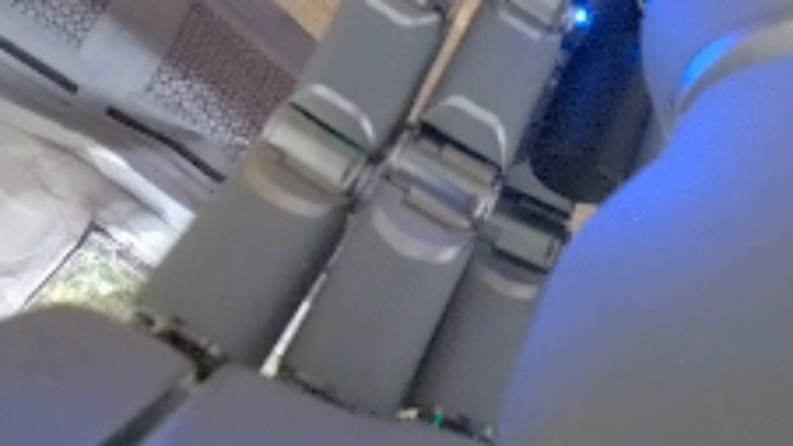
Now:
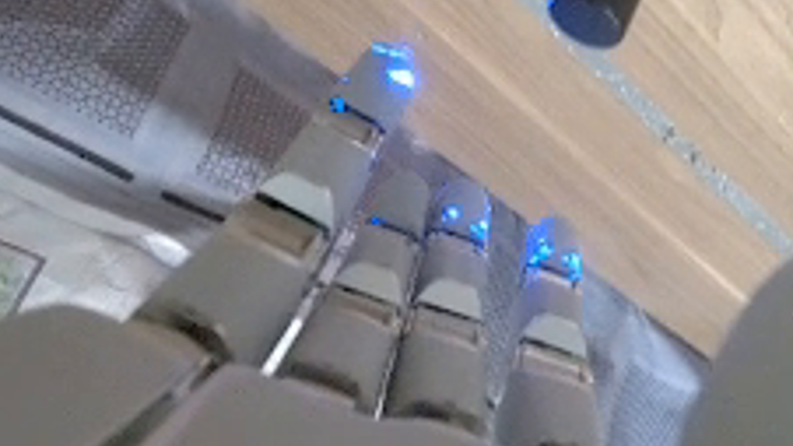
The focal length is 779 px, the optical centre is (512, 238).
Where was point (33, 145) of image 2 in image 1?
out of view
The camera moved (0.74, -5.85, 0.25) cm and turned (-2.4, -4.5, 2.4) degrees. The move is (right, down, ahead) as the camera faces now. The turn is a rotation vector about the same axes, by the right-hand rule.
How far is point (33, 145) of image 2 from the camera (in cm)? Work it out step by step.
Same point in image 1: out of view, so can't triangulate
Depth ≈ 46.3 cm
